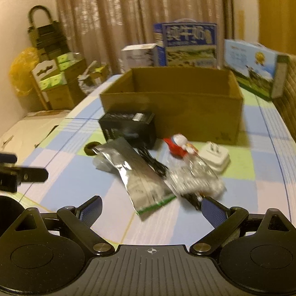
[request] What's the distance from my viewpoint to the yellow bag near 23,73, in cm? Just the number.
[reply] 116.9
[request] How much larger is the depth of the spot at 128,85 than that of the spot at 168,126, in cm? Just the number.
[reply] 12.6
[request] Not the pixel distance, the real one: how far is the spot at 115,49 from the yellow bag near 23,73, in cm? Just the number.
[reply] 98.2
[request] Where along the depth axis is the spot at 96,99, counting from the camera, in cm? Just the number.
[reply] 69.4
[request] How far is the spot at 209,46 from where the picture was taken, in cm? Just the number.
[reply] 53.6
